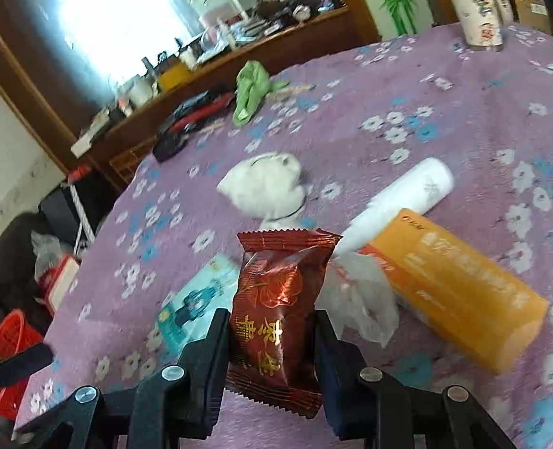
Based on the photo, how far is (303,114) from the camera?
15.36 inches

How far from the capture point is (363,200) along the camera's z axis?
0.739ft

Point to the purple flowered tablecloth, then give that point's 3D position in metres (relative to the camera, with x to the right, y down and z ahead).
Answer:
(489,141), at (0.185, -0.075, 0.198)

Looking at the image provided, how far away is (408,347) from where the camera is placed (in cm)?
13.2

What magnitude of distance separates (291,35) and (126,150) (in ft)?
2.504

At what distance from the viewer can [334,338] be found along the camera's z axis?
97mm

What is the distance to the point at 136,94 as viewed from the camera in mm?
889

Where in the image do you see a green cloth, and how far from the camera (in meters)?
[252,88], 0.489 meters

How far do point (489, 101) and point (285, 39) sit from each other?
582mm

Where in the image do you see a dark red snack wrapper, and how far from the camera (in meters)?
(279, 318), 0.097 meters

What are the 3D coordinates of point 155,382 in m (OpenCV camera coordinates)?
(-0.035, 0.045, 0.070)

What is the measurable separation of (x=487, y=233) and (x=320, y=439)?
0.507 ft

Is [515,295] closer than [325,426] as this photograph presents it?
Yes

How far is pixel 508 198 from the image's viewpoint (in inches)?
6.18

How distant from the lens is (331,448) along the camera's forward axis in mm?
111

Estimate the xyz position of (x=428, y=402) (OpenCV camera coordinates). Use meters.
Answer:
(0.044, 0.050, 0.064)

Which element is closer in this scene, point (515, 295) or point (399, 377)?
point (515, 295)

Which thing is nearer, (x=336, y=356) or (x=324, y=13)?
(x=336, y=356)

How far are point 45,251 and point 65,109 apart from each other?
644 millimetres

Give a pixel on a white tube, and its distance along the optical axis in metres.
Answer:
(408, 194), 0.179 metres

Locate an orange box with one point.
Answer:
(461, 289)

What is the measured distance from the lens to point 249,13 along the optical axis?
695 millimetres
